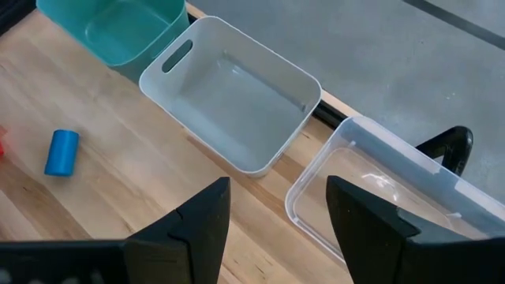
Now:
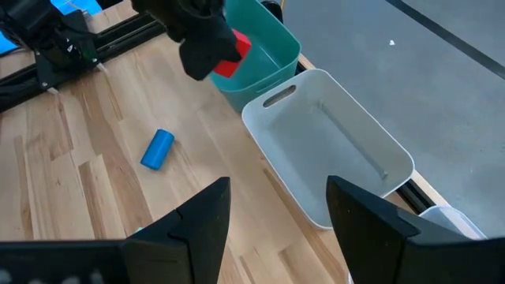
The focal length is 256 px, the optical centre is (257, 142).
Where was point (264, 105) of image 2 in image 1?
[164, 70]
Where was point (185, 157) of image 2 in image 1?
[98, 151]
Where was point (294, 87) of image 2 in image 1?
[190, 42]
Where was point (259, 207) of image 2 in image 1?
[194, 176]
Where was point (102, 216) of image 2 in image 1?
hidden
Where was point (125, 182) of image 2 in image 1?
[37, 201]
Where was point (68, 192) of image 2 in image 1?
out of view
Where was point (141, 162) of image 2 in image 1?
[46, 172]
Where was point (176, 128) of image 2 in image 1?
[77, 123]
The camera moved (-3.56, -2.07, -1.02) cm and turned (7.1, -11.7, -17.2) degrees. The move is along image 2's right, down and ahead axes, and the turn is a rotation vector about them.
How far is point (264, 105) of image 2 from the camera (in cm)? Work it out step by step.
In image 1: (164, 70)
Lens distortion: small
With the camera's turn undone = (164, 70) rotated by (-7.1, 11.7, 17.2) degrees = (240, 90)
Shift in x = 240 - 264 = -24 px
Pixels from centre = 240 - 257 = -17 px
Depth = (focal length * move right - pixels from centre * move ahead) / shift = (256 * (-3.56) - (-17) * (-1.02)) / (-24) = (-911.36 - 17.34) / (-24) = -928.7 / (-24) = 38.7 cm
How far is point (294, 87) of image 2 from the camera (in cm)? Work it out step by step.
In image 1: (190, 42)
Lens distortion: small
With the camera's turn undone = (190, 42) rotated by (-7.1, 11.7, 17.2) degrees = (270, 72)
Shift in x = 270 - 294 = -24 px
Pixels from centre = 270 - 257 = 13 px
Depth = (focal length * move right - pixels from centre * move ahead) / shift = (256 * (-3.56) - 13 * (-1.02)) / (-24) = (-911.36 - (-13.26)) / (-24) = -898.1 / (-24) = 37.4 cm
